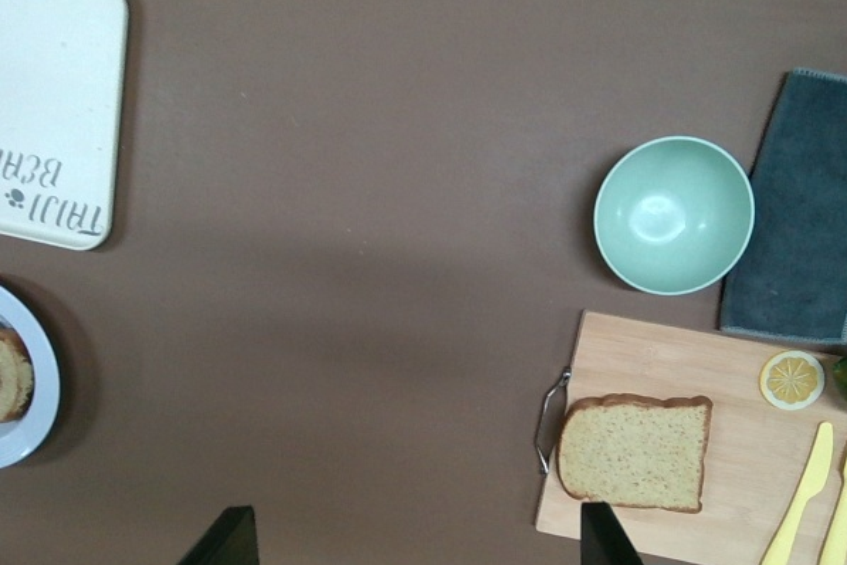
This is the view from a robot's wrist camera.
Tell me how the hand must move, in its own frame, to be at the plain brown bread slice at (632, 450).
7.2 inches right, 4.6 inches down and 13.8 inches forward
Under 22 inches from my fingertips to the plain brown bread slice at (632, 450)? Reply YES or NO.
YES
